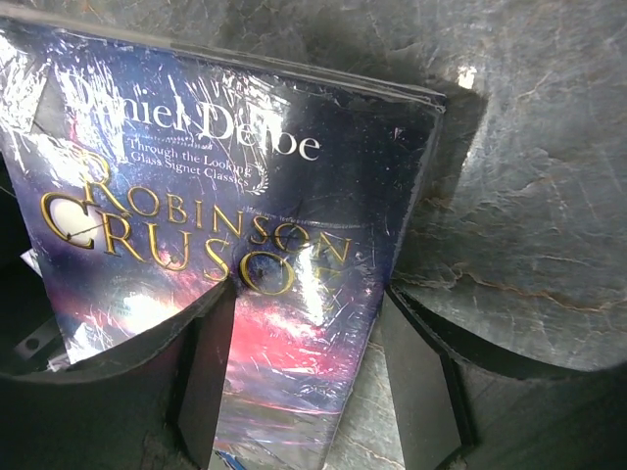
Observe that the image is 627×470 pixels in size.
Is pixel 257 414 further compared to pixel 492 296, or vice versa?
pixel 257 414

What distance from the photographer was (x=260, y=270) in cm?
14.5

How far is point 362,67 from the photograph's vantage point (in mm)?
131

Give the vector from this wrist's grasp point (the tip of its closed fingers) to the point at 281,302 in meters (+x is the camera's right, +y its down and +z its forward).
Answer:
(-0.010, 0.006, 0.003)

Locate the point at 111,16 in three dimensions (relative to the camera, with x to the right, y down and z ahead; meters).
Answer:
(-0.124, -0.135, 0.234)

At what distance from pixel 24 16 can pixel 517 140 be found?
0.149 meters

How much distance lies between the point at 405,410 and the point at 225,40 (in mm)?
166

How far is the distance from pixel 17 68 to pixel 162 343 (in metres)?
0.104

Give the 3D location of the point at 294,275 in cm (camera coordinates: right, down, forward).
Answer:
(-0.6, 1.5, 14.3)

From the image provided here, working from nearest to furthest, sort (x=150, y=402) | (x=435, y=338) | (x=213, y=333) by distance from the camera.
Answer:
1. (x=150, y=402)
2. (x=435, y=338)
3. (x=213, y=333)

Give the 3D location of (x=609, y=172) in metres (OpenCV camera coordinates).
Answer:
(0.075, -0.016, 0.095)

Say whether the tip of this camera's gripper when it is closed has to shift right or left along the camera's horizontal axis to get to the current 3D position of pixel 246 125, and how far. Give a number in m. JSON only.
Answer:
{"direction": "left", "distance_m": 0.018}

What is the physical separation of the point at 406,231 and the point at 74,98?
116 millimetres

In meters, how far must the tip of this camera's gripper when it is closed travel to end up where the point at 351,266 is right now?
0.022

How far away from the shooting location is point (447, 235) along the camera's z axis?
131mm

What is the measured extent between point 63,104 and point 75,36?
0.023 m

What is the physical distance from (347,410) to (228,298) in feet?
0.362

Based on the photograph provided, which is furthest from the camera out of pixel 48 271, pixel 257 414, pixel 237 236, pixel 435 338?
pixel 257 414

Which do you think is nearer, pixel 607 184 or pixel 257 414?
pixel 607 184

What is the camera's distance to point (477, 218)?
12.2cm

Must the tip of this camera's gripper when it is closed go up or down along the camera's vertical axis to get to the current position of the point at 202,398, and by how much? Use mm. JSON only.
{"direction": "down", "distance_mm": 22}

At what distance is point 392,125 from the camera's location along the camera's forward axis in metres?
0.109

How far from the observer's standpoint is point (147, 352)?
0.264 ft

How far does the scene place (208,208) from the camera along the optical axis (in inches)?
5.31

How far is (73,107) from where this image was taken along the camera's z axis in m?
0.124

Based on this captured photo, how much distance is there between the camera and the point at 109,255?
15.8 centimetres

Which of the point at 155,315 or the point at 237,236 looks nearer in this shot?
the point at 237,236
